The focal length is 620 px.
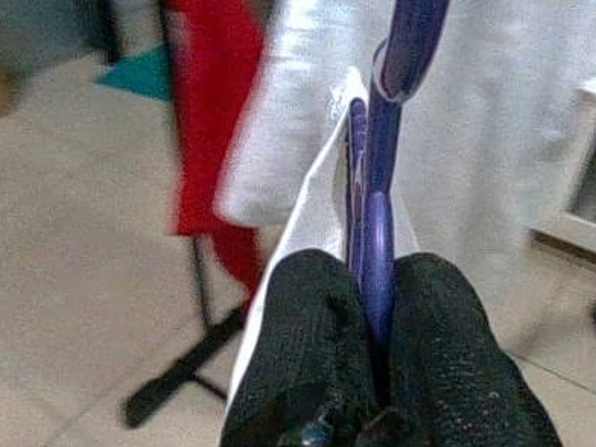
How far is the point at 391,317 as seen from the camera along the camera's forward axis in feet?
0.270

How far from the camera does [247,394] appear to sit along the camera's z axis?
6.6cm

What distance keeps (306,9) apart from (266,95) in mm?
67

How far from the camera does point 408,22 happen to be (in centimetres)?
6.7

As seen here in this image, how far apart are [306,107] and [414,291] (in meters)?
0.398

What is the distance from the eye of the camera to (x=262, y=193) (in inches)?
19.67

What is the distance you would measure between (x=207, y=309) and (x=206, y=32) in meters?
0.574

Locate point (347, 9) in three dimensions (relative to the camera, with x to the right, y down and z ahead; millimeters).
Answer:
(36, -157, 456)

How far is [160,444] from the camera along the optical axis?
927 millimetres

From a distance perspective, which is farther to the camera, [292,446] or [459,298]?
[459,298]

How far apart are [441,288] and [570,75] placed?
1.790 feet

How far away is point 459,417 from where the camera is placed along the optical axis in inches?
2.35

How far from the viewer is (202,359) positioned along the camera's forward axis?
1.022 metres

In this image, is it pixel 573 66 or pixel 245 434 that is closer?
pixel 245 434

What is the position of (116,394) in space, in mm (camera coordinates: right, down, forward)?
(-291, 274, 994)

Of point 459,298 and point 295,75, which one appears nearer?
point 459,298

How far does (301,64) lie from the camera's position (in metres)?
0.454

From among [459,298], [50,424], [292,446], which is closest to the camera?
[292,446]

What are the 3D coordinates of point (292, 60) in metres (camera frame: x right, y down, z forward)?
(-0.004, -0.119, 0.452)

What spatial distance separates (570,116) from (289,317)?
22.97 inches

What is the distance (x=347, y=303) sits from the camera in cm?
7.8

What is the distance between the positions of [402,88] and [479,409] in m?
0.038

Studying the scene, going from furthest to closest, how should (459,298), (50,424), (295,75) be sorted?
(50,424)
(295,75)
(459,298)
